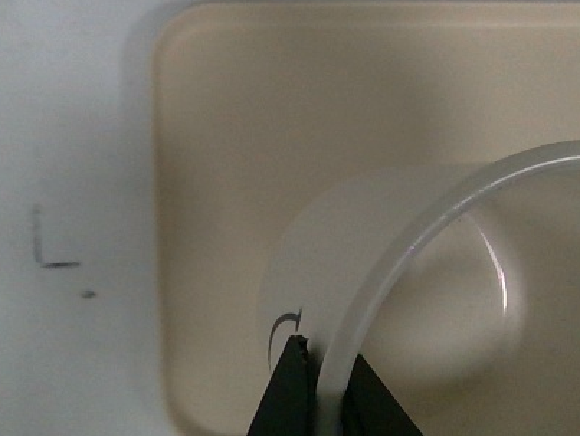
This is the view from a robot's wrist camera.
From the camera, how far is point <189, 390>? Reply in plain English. Roughly 25.6 centimetres from the viewpoint.
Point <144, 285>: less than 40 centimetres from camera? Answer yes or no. yes
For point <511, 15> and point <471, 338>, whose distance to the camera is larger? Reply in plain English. Point <511, 15> is the farther one.
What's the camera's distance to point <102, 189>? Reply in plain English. 26.6 centimetres, roughly.
